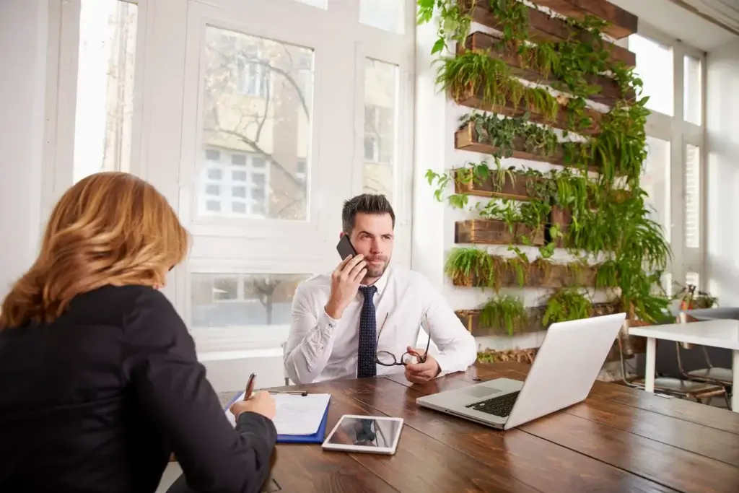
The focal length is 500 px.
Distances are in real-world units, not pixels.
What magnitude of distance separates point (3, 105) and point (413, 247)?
2.09 meters

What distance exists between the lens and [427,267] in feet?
9.80

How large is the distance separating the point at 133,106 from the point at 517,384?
6.60 feet

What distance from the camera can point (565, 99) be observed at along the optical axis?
340cm

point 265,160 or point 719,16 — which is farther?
point 719,16

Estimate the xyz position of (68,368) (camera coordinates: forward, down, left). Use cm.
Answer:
(75, 18, 45)

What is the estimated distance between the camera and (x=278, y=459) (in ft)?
3.14

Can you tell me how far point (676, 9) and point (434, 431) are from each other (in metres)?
4.34

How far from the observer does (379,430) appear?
1102 mm

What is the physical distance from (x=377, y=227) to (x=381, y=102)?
121 centimetres

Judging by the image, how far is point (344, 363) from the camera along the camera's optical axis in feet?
6.66

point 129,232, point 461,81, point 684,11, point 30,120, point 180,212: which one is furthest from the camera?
point 684,11

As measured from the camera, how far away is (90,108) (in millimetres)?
2238

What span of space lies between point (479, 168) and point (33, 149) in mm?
2181

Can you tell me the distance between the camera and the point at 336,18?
9.25ft

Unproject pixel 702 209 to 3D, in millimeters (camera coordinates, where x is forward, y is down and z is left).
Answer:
(4719, -346, -3130)

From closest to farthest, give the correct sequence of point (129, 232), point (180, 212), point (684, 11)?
point (129, 232) → point (180, 212) → point (684, 11)

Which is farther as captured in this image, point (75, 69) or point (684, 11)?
point (684, 11)

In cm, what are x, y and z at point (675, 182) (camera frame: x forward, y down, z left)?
(450, -58, -275)

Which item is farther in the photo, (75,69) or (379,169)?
(379,169)

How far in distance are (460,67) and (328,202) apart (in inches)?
42.4

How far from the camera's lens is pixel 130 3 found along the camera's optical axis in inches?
91.3

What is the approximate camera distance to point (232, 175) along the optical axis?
8.35 feet
